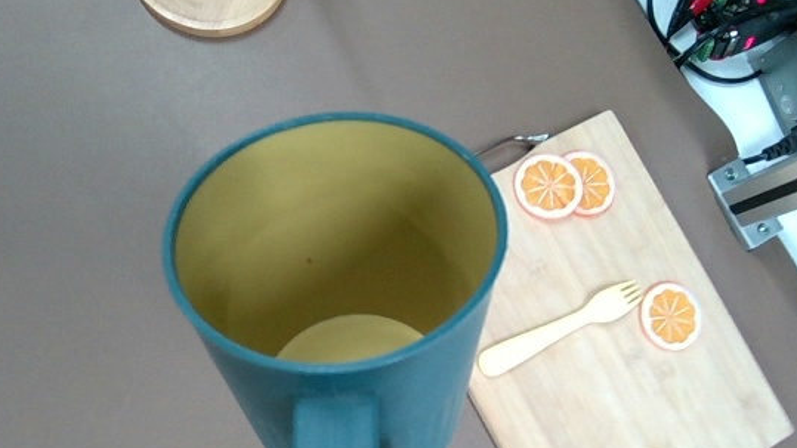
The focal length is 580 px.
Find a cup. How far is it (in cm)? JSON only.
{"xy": [333, 247], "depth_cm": 19.2}
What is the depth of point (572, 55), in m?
0.534
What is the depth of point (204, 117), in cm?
48.2
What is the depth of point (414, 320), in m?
0.218
